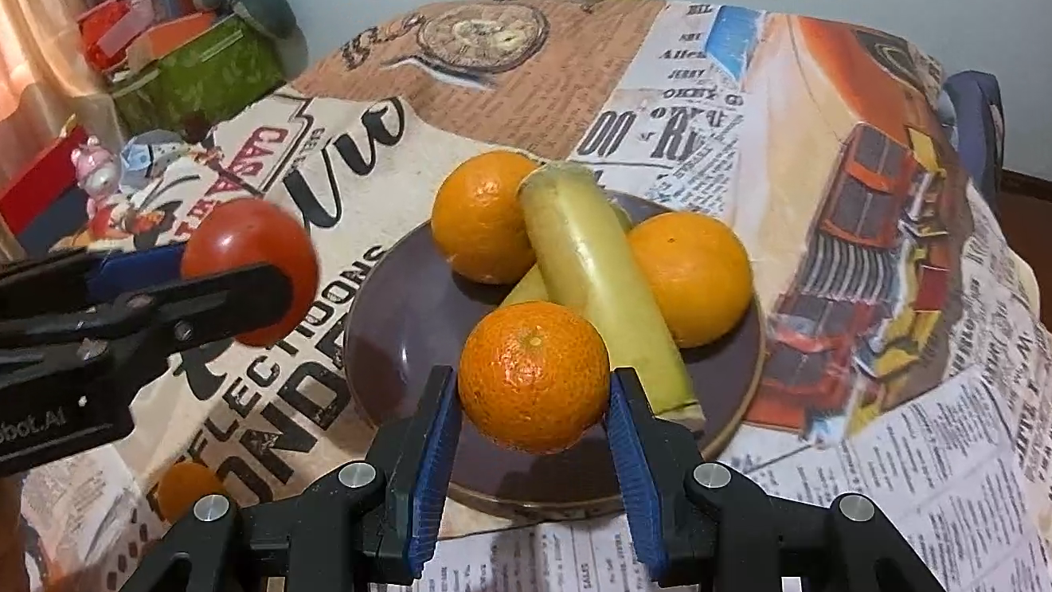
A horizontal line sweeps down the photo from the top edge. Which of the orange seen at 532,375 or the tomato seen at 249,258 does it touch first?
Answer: the tomato
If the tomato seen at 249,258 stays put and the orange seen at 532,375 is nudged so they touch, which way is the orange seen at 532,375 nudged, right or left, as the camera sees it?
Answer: left
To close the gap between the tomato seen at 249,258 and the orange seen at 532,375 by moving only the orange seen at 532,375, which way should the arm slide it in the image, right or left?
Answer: left
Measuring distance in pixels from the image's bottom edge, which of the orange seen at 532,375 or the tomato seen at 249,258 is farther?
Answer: the tomato
